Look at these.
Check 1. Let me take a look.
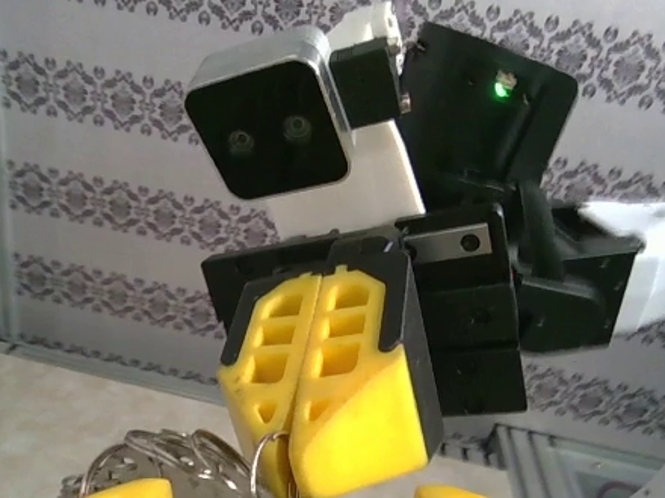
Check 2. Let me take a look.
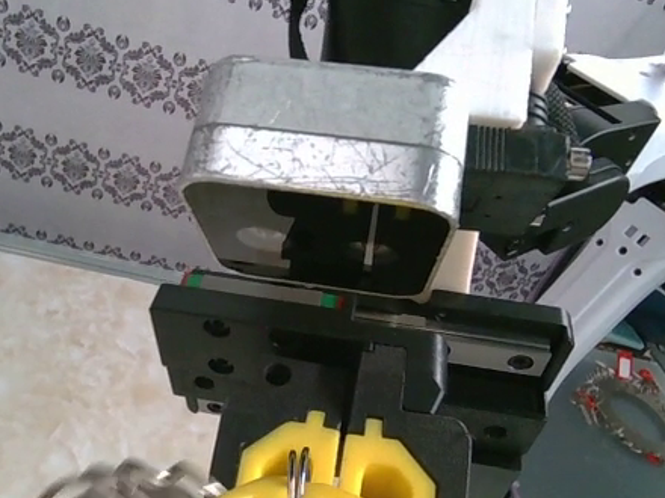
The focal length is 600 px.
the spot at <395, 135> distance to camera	9.1 cm
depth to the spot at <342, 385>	13.4 cm
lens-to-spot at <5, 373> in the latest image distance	51.1 cm
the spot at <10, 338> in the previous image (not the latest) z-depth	83.0 cm
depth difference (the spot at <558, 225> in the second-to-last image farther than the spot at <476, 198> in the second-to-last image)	4.4 cm
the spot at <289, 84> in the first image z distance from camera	16.7 cm
